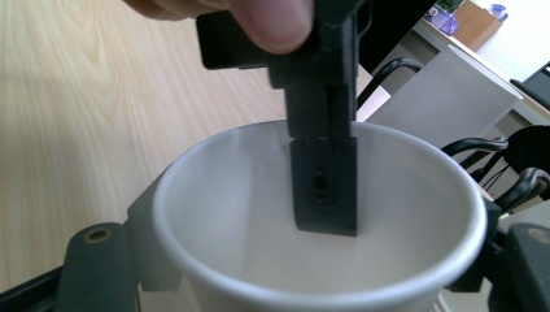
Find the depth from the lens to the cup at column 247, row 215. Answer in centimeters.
around 9.7 centimeters
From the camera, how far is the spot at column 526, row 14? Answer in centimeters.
around 329.5 centimeters
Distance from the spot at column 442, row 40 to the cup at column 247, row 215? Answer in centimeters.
around 169.4 centimeters
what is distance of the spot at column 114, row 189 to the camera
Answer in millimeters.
around 172 millimeters
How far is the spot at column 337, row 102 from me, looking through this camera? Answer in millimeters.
around 82 millimeters
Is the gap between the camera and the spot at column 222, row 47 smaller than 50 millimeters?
no
